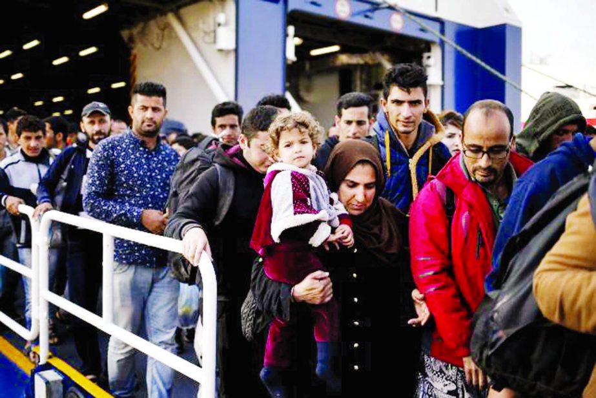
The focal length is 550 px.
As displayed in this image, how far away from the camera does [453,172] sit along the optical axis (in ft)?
6.47

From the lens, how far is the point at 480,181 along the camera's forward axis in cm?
189

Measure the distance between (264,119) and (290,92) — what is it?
13.1 m

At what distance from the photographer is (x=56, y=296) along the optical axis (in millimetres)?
3043

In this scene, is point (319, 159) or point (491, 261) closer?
point (491, 261)

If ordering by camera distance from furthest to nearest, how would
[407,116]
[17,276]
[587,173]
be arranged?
[17,276]
[407,116]
[587,173]

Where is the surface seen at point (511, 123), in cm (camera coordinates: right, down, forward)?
(75, -26, 191)

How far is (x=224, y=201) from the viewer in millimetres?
2469

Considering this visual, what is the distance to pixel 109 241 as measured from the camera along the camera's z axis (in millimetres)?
2666

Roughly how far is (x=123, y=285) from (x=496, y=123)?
7.50ft

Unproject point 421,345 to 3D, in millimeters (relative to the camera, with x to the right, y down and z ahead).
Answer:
(507, 604, 2252)

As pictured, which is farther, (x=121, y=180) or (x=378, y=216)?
(x=121, y=180)

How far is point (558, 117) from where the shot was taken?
2238 millimetres

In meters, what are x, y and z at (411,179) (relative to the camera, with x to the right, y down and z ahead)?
(0.54, -0.09, 2.58)

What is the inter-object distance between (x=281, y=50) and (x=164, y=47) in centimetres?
238

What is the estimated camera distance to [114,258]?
3.22 metres

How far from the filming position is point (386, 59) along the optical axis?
38.9ft

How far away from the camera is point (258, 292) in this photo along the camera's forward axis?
2.16m

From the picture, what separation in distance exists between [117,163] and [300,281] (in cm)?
165

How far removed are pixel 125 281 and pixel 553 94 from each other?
2432mm

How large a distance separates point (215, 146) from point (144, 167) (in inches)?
17.4

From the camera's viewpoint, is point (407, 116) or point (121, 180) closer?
point (407, 116)

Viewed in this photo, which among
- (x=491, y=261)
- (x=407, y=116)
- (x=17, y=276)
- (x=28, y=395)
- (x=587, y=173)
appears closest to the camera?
(x=587, y=173)
